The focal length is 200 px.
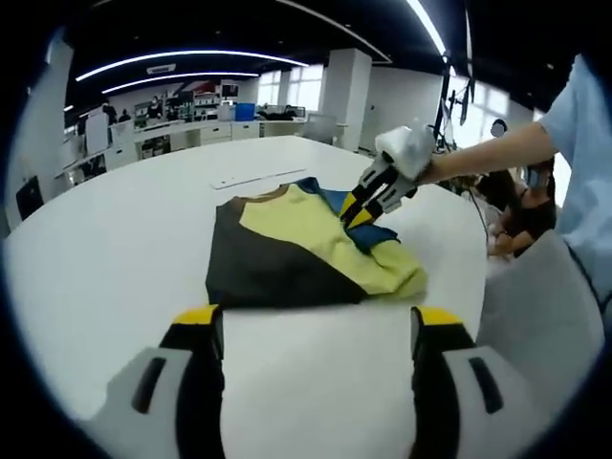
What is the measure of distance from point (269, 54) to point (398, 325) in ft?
19.949

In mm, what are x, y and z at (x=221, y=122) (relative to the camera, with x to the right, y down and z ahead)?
(-1158, -1262, 2069)

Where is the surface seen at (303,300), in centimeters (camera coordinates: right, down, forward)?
(-1.2, 8.3, 20.9)

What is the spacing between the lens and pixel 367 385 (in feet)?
0.446

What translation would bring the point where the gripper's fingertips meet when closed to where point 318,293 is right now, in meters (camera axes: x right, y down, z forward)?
(0.007, 0.024, 0.086)

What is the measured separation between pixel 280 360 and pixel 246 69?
7.762m

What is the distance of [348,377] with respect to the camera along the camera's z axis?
0.472ft

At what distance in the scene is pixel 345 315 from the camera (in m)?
0.206

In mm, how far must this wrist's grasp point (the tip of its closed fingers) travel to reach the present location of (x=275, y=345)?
85

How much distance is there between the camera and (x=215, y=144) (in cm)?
86.7

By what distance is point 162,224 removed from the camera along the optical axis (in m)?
0.296

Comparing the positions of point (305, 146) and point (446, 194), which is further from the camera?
point (305, 146)

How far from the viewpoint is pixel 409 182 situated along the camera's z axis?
0.272 metres

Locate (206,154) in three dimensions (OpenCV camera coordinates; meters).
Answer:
(-0.451, -0.291, 0.711)

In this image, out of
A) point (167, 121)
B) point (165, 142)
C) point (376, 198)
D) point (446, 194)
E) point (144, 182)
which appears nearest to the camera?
point (376, 198)

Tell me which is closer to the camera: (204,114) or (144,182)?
(144,182)

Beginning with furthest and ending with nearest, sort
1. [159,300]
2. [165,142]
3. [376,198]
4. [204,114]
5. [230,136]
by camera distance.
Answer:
[204,114] > [165,142] > [230,136] > [376,198] > [159,300]

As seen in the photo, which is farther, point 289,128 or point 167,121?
point 167,121

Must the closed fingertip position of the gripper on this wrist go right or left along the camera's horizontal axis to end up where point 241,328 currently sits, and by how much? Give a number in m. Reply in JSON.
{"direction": "left", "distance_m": 0.072}

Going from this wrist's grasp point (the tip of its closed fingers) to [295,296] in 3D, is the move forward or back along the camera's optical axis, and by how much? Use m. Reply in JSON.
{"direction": "forward", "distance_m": 0.082}

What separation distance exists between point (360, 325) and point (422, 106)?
519.1 centimetres

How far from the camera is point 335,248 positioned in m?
0.262

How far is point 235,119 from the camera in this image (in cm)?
224.7

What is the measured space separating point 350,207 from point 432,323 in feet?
0.849

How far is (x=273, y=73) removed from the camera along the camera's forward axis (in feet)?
17.905

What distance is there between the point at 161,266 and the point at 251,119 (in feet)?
8.447

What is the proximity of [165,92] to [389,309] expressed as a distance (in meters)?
7.027
